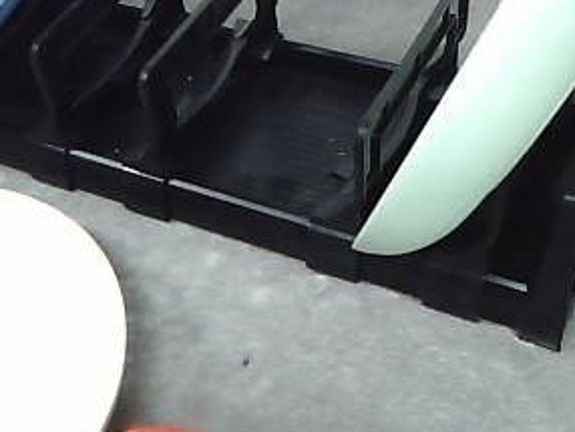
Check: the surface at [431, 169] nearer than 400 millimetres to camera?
yes

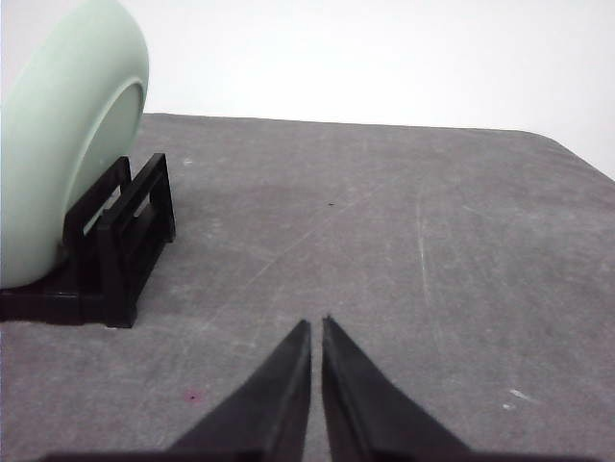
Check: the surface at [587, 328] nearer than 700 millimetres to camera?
yes

